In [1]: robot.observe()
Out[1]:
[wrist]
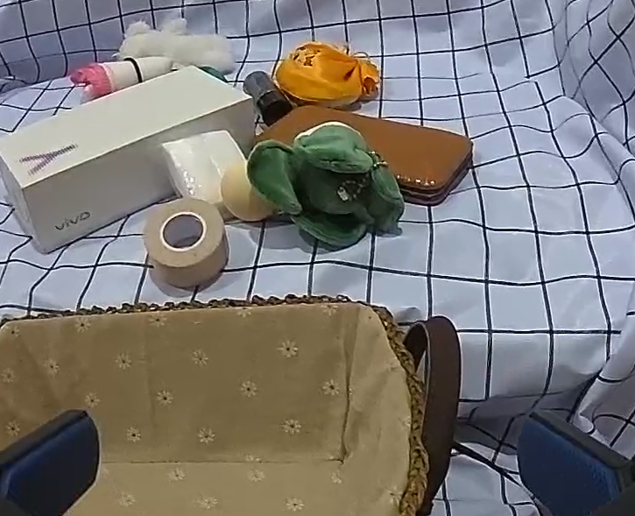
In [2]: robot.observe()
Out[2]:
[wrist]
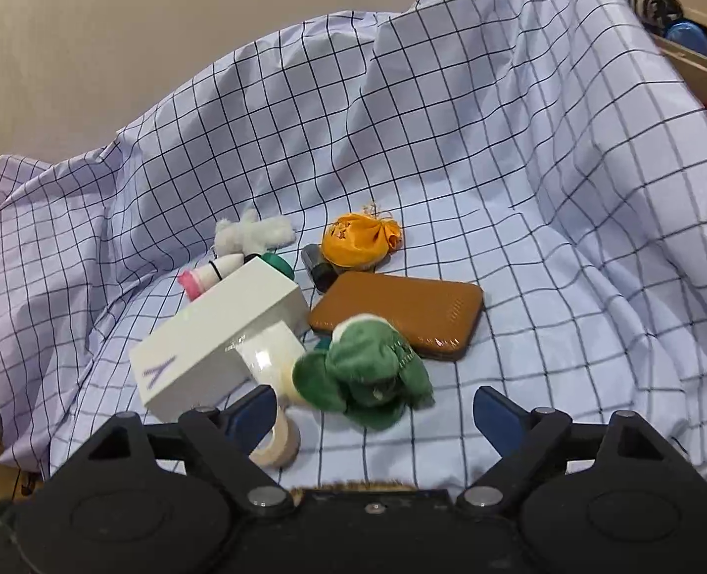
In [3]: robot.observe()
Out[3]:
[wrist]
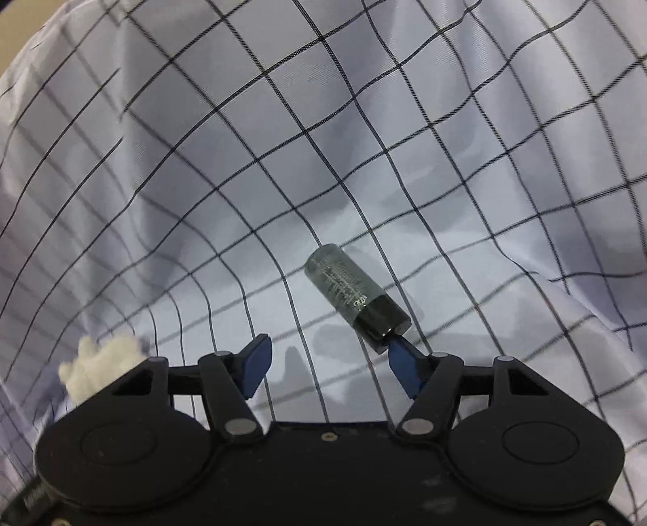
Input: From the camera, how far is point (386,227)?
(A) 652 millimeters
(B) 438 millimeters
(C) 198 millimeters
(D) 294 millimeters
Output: (C) 198 millimeters
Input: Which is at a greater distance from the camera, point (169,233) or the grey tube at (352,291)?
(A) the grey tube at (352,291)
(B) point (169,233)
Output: (B) point (169,233)
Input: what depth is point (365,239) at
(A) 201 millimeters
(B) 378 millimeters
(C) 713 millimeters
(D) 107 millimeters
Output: (A) 201 millimeters
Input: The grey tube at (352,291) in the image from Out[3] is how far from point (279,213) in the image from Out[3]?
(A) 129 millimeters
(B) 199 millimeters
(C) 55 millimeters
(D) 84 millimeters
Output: (D) 84 millimeters
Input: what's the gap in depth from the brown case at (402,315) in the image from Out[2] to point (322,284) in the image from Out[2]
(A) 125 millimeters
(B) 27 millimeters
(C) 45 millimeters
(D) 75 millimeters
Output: (D) 75 millimeters
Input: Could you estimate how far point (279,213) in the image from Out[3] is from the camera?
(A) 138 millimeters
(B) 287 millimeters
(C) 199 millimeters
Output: (C) 199 millimeters
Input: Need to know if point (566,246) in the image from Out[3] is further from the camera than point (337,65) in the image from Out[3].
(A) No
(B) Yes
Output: (A) No
